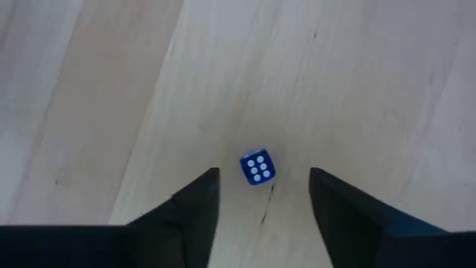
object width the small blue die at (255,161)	1.5cm.
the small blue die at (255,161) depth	12.1cm.
